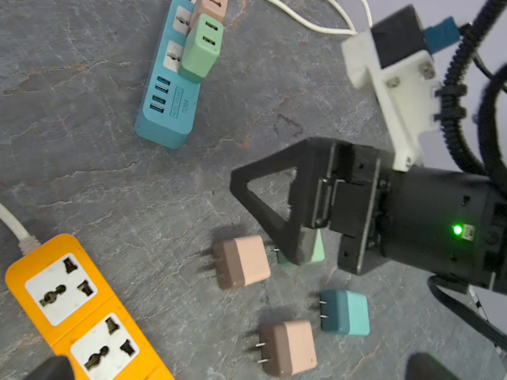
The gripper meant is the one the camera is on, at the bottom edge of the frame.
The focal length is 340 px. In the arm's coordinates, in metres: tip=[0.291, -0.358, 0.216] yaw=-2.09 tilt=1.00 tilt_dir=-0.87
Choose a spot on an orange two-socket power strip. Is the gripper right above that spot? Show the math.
Orange two-socket power strip: at (55, 282)
Spot straight below the gripper: (109, 366)
Error right in the picture ≈ -0.043 m
Error up in the picture ≈ 0.049 m
Picture right, in the arm's axes = (cos(yaw), sin(yaw)) = (cos(-2.09), sin(-2.09)) = (-0.496, -0.868)
Picture up, in the arm's axes = (-sin(yaw), cos(yaw)) = (0.868, -0.496)
Move = error right · picture right + error up · picture up = -0.043 · (-0.496, -0.868) + 0.049 · (0.868, -0.496) = (0.064, 0.013) m
Target = tip + move = (0.291, -0.358) + (0.064, 0.013) = (0.355, -0.345) m
Distance to move = √(0.064² + 0.013²) = 0.065 m
Lined up (within 0.02 m)? 0.065 ≥ 0.02, so no
